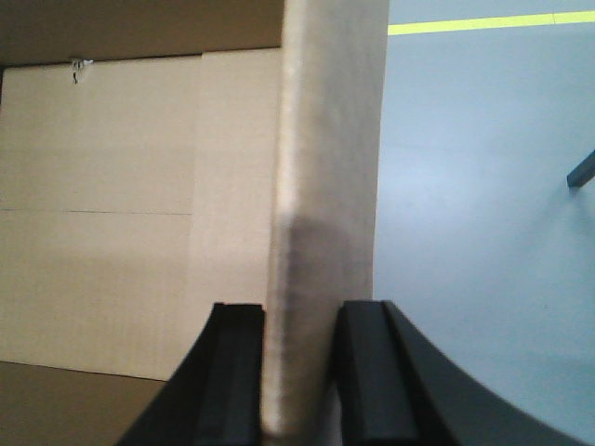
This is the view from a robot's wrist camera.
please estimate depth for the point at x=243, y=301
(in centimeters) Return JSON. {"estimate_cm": 34.0}
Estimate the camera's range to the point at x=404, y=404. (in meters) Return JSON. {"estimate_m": 0.080}
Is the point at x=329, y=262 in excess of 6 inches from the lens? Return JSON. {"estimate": false}
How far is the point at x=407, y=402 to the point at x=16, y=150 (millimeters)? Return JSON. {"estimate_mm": 439}
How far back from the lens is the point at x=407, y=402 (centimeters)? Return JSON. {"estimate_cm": 8.1}
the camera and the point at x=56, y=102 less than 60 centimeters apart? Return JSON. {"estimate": true}
